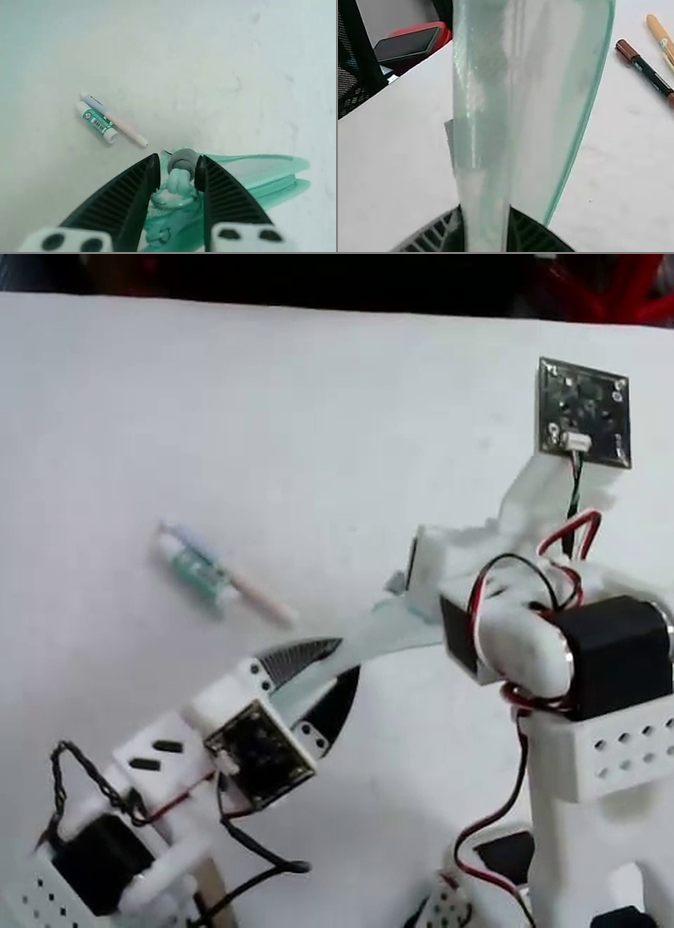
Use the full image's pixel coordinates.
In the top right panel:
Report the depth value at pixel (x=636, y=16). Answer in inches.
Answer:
16.9 in
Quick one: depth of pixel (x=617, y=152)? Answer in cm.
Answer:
29.3 cm
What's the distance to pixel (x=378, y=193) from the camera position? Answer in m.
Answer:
0.325 m
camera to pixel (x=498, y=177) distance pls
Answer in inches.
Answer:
5.4 in
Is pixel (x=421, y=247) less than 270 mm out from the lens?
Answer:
Yes
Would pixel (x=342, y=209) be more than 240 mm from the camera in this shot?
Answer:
Yes
